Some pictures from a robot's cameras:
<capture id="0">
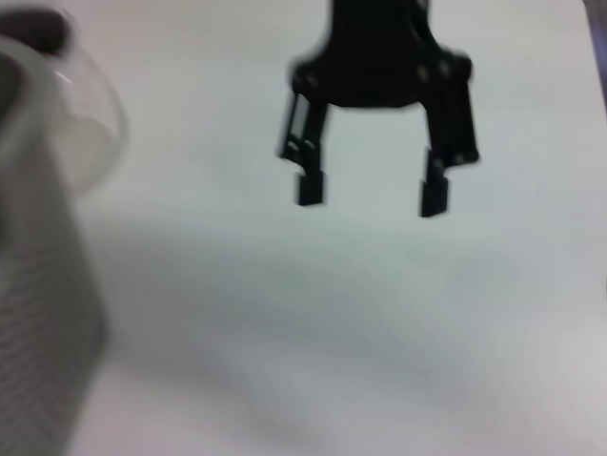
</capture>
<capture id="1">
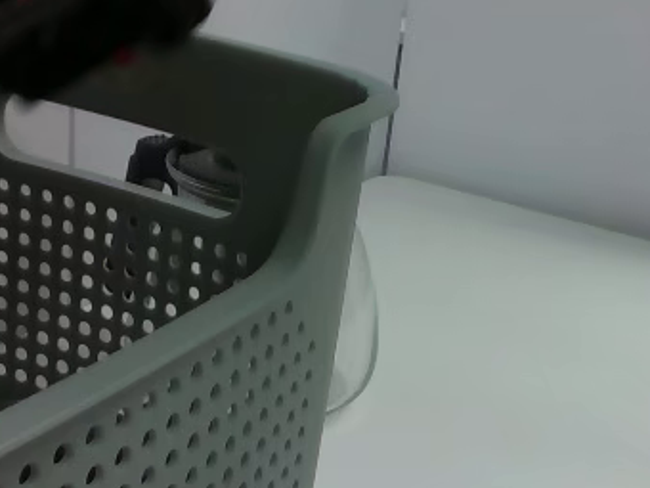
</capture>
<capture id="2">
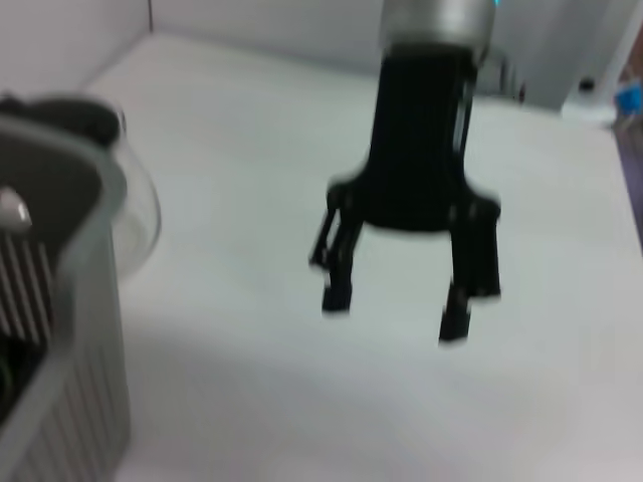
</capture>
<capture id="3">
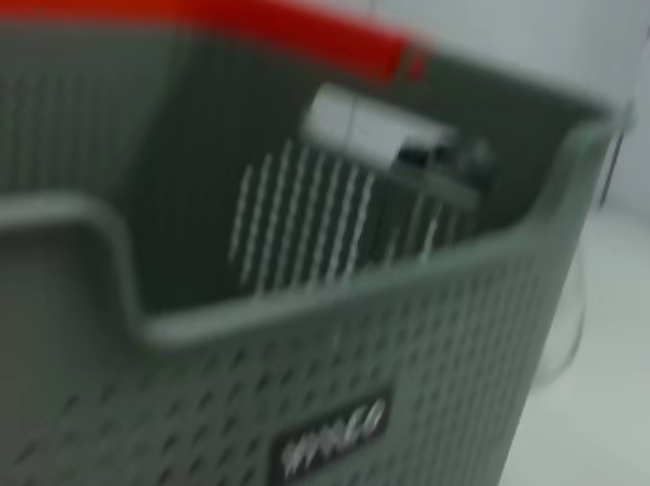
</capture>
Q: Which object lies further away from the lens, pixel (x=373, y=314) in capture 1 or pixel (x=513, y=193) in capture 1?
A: pixel (x=513, y=193) in capture 1
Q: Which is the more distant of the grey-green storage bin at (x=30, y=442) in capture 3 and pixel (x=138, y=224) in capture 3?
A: pixel (x=138, y=224) in capture 3
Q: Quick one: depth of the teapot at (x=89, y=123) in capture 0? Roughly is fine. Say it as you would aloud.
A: twenty inches
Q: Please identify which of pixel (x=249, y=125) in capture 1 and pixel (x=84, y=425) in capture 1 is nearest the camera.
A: pixel (x=84, y=425) in capture 1
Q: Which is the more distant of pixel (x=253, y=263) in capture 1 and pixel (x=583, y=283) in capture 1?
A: pixel (x=583, y=283) in capture 1
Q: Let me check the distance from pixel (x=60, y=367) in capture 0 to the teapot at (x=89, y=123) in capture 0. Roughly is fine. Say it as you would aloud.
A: eleven inches
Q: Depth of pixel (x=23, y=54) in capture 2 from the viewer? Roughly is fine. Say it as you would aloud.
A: twenty-two inches
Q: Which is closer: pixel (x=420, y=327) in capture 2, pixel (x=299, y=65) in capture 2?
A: pixel (x=420, y=327) in capture 2
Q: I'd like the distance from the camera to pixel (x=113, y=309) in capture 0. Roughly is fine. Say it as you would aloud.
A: sixteen inches
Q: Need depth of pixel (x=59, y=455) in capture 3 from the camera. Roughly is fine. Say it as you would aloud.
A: ten inches
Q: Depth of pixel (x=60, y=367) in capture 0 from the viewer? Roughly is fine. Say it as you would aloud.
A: eleven inches
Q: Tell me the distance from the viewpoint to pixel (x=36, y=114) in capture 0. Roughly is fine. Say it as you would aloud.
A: nine inches
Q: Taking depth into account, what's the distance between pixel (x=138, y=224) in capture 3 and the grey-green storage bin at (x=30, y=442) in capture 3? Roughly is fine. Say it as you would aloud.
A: thirteen inches
